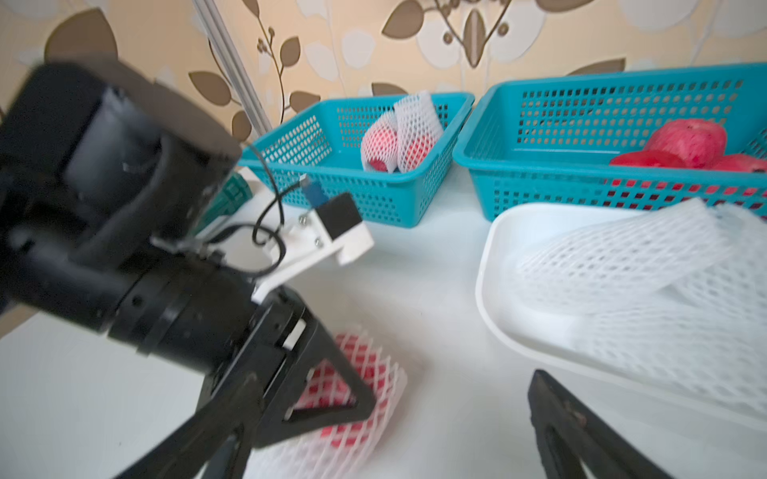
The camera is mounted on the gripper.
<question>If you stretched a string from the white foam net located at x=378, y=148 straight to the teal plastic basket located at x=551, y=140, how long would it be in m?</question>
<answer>0.290</answer>
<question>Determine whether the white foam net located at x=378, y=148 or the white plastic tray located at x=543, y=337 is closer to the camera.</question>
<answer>white plastic tray</answer>
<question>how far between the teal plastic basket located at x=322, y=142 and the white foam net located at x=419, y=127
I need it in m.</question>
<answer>0.281</answer>
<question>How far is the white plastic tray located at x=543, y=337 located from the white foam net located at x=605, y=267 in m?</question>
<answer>0.075</answer>
